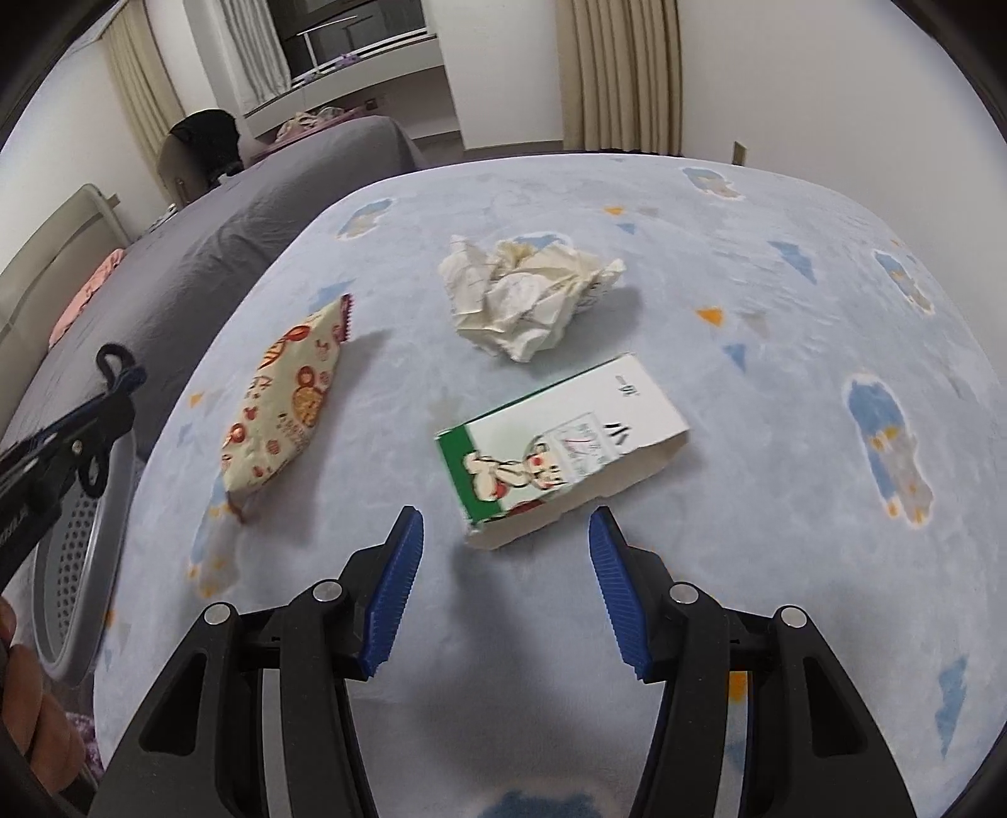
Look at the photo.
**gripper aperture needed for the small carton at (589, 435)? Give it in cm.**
4 centimeters

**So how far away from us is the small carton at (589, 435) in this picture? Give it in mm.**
123 millimeters

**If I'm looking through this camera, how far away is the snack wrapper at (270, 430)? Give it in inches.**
6 inches

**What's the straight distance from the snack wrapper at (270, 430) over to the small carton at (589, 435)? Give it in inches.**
5 inches

